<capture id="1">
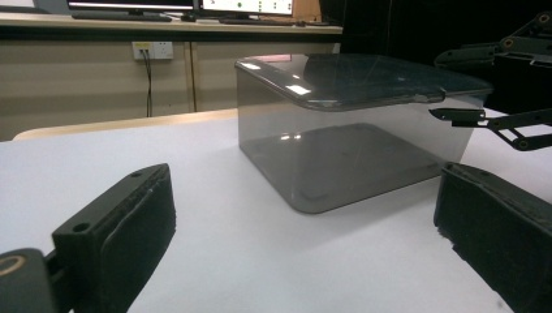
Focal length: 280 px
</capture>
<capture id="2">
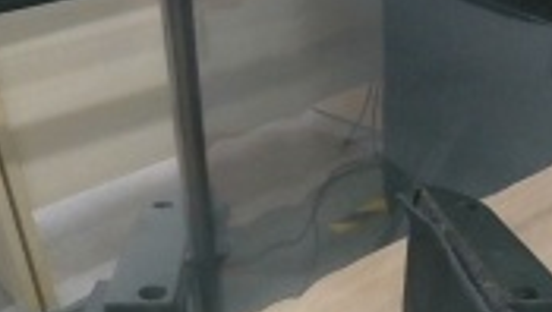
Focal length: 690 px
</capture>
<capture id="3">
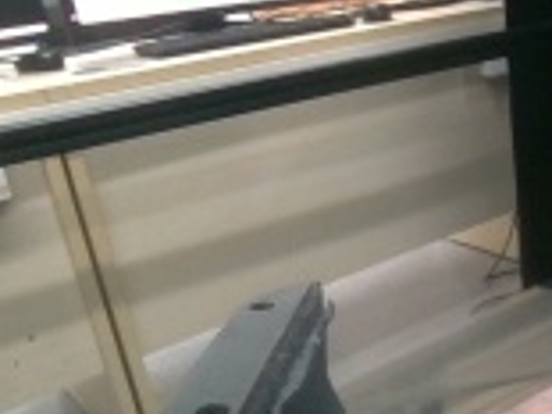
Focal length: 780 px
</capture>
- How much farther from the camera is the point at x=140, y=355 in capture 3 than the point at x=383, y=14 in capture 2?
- 54.1 inches
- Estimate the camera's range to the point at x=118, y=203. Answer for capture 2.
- 67.9 inches
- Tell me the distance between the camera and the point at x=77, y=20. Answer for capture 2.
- 50.4 inches
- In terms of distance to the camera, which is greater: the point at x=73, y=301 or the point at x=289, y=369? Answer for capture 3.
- the point at x=73, y=301
